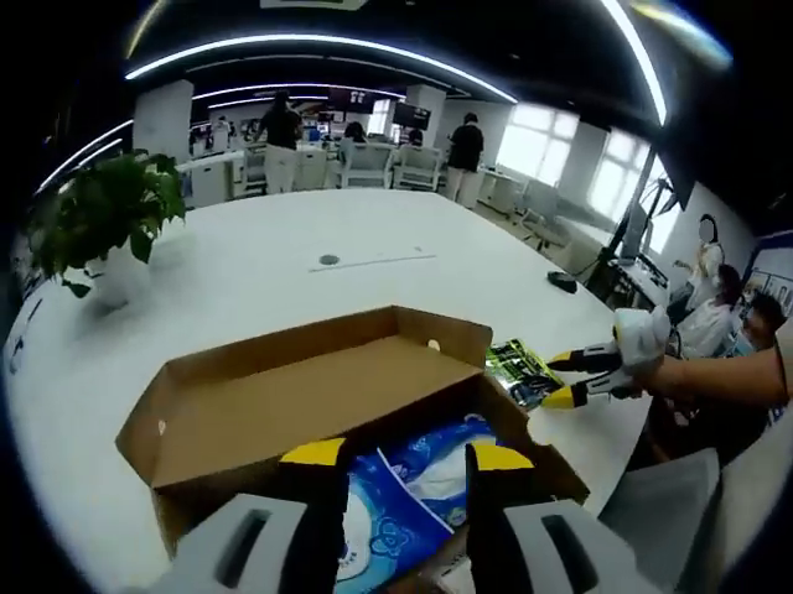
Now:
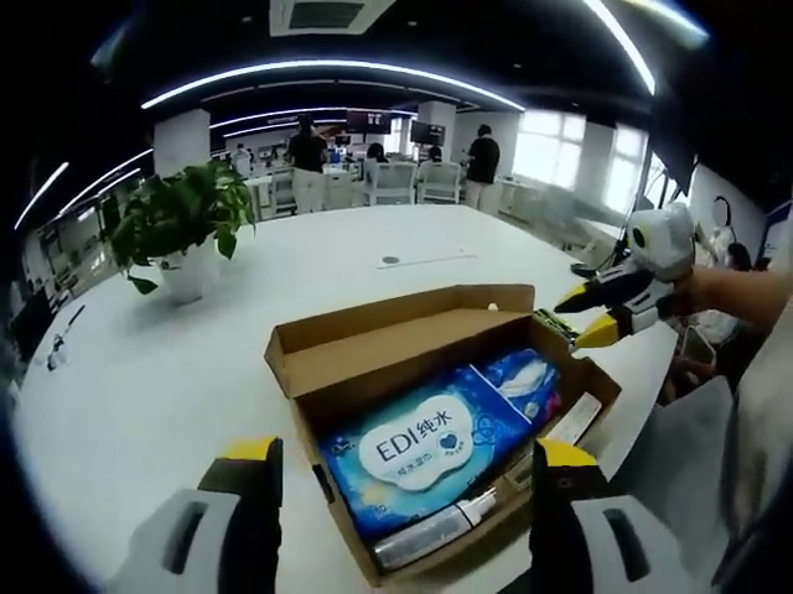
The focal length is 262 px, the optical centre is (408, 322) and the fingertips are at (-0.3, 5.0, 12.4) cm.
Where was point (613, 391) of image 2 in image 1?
[578, 491]
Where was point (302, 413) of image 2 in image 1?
[166, 508]
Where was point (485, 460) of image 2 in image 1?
[383, 574]
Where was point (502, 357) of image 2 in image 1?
[431, 430]
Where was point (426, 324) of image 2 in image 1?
[344, 365]
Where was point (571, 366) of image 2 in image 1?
[528, 449]
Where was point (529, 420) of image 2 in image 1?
[451, 528]
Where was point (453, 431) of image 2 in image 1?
[344, 538]
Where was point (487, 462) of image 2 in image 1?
[386, 576]
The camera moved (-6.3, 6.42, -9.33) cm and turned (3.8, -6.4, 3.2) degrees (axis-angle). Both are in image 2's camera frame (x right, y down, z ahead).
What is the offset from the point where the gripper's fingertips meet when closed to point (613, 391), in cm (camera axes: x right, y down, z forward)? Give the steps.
Same point in image 1: (578, 491)
Lens distortion: too large to triangulate
Estimated depth ≈ 21.4 cm
Right of the camera ≈ 22.5 cm
Down from the camera ≈ 7.6 cm
From the fingertips = (right, down, depth) - fingertips = (22.5, 7.6, 21.4) - (-0.3, 5.0, 12.4) = (22.8, 2.6, 9.0) cm
Between the fingers? no
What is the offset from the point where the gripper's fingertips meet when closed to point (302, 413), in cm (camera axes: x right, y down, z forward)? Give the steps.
Same point in image 1: (166, 508)
Lens distortion: too large to triangulate
Estimated depth ≈ 18.7 cm
Right of the camera ≈ -8.4 cm
Down from the camera ≈ 7.3 cm
From the fingertips = (right, down, depth) - fingertips = (-8.4, 7.3, 18.7) - (-0.3, 5.0, 12.4) = (-8.1, 2.3, 6.3) cm
Between the fingers? no
